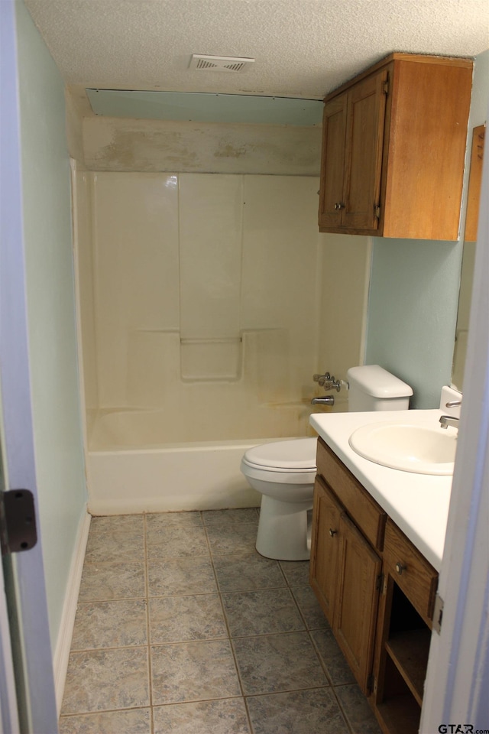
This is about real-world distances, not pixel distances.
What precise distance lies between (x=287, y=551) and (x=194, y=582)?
448 millimetres

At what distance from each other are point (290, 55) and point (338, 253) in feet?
4.87

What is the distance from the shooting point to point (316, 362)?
404 cm

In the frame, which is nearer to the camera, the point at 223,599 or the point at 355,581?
the point at 355,581

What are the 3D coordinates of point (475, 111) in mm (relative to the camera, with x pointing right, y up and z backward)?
(793, 877, -2088)

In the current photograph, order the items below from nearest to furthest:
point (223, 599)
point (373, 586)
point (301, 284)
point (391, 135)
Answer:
1. point (373, 586)
2. point (391, 135)
3. point (223, 599)
4. point (301, 284)

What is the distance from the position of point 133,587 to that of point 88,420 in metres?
0.98

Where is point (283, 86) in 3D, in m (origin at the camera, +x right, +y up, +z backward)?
(0.17, 1.23, -2.67)

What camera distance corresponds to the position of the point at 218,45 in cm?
207

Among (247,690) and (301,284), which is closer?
(247,690)

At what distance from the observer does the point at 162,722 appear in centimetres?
188

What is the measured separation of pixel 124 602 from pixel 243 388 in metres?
1.81

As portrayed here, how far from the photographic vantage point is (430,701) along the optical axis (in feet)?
3.32

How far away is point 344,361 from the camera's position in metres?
3.43

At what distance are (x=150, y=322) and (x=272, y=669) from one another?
226cm

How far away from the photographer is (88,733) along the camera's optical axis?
5.98ft

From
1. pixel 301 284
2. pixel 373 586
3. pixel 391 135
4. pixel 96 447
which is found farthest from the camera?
pixel 301 284

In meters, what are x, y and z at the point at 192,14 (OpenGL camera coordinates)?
(-0.15, 1.02, -1.76)

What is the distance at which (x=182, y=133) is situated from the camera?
3.57 metres

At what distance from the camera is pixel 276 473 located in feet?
8.69

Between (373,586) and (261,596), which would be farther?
(261,596)

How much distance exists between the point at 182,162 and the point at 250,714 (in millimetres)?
2902

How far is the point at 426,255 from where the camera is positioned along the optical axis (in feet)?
7.98
